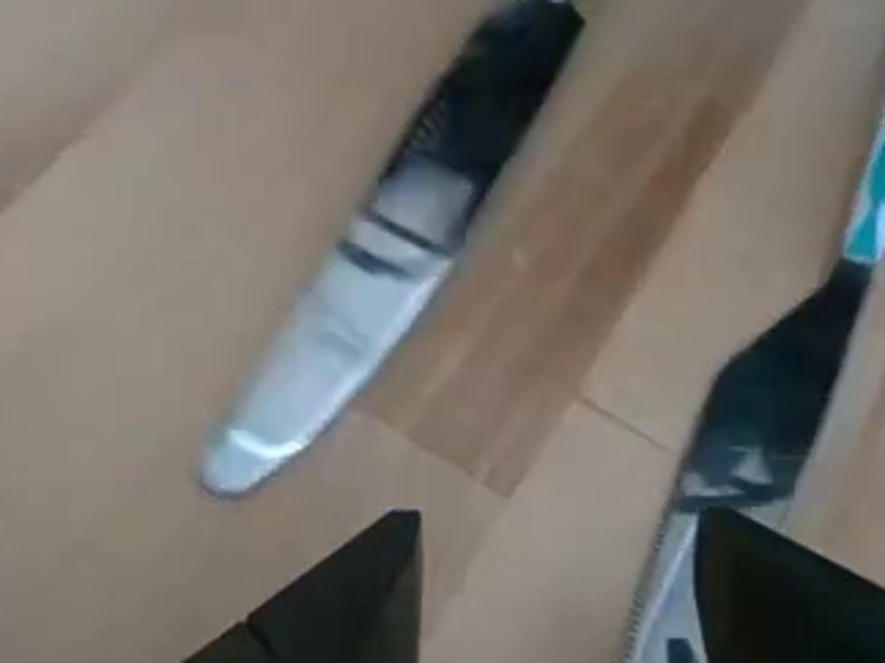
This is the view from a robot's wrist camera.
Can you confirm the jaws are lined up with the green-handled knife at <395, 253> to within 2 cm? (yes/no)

no

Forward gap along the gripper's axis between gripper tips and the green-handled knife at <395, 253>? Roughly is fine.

About 5 cm, forward only.

